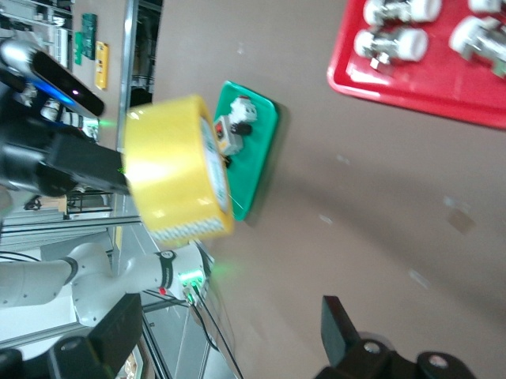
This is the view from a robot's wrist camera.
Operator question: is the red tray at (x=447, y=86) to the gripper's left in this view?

nope

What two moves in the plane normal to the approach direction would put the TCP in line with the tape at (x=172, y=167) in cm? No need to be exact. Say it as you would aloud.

left: four centimetres / up: seven centimetres

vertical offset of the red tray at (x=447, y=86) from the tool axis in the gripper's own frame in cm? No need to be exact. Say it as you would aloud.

up: eighteen centimetres

